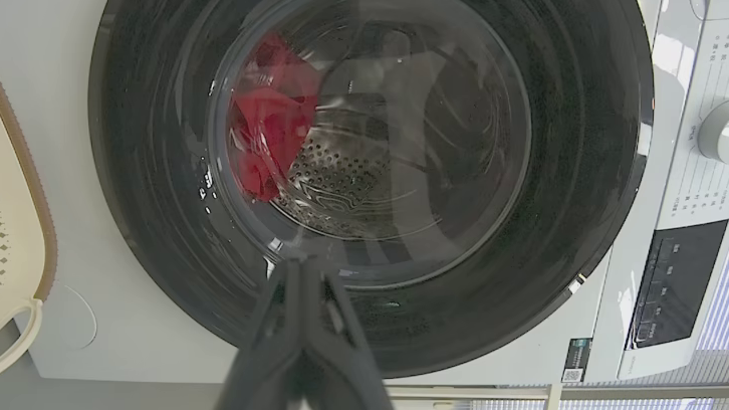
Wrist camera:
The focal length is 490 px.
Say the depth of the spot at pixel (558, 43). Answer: 36.3 cm
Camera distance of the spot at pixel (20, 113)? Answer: 40.6 cm
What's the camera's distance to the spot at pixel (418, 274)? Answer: 47.9 cm
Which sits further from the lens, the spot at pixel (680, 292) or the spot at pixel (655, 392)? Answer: the spot at pixel (655, 392)
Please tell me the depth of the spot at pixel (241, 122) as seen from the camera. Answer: 47.6 cm
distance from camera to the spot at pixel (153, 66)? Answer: 36.2 cm
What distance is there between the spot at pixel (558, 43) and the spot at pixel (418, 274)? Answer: 23.6 cm
